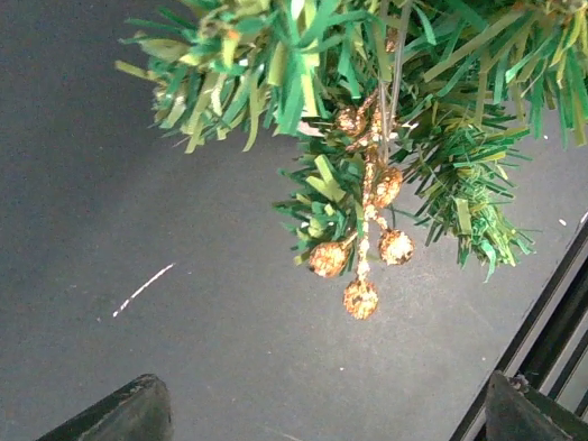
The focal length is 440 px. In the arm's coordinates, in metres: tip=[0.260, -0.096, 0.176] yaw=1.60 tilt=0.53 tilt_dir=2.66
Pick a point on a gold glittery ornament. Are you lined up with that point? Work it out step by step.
Gold glittery ornament: pixel (361, 294)
Going straight down, the gripper lands at: (255, 307)
Gap right in the picture ≈ 0.010 m
Gap up in the picture ≈ 0.022 m
Picture right, in the arm's axes = (cos(yaw), sin(yaw)) = (cos(1.60), sin(1.60)) = (-0.029, 1.000)
Picture up, in the arm's axes = (-sin(yaw), cos(yaw)) = (-1.000, -0.029)
Move = gap right × picture right + gap up × picture up = 0.010 × (-0.029, 1.000) + 0.022 × (-1.000, -0.029) = (-0.022, 0.009) m
Target = tip + move = (0.260, -0.096) + (-0.022, 0.009) = (0.238, -0.087) m
Length of the move = √((-0.022)² + 0.009²) = 0.024 m
Lined up (within 0.02 m)? 0.024 ≥ 0.02, so no
